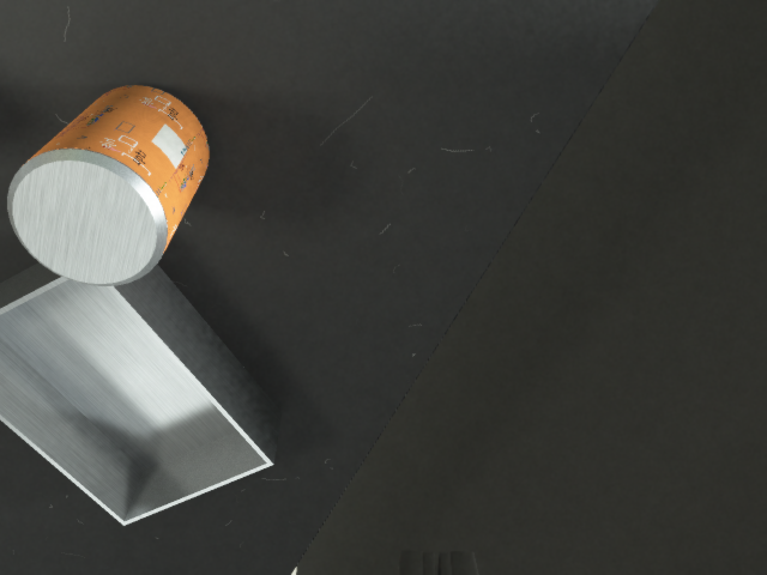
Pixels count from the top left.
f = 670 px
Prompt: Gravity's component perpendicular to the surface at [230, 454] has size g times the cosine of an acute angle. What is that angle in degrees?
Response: 90

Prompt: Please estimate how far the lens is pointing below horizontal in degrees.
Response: 57

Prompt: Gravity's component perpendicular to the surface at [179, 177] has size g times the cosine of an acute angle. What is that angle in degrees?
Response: 90

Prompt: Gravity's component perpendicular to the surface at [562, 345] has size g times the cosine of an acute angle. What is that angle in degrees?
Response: 90

